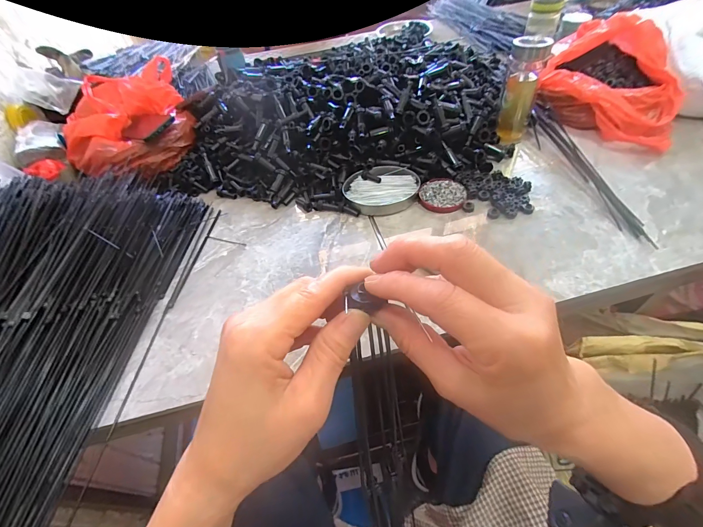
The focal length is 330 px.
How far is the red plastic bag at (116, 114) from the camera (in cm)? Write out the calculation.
Opposite edges: (66, 120), (195, 120)
True size ≈ 27.6 cm
Apparent size = 195 - 66 = 129 px
Distance = focal length · true size / apparent size = 330 · 27.6 / 129 = 70.6 cm
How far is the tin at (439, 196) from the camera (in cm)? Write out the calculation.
Opposite edges: (418, 196), (467, 196)
True size ≈ 8.8 cm
Apparent size = 467 - 418 = 49 px
Distance = focal length · true size / apparent size = 330 · 8.8 / 49 = 59.3 cm
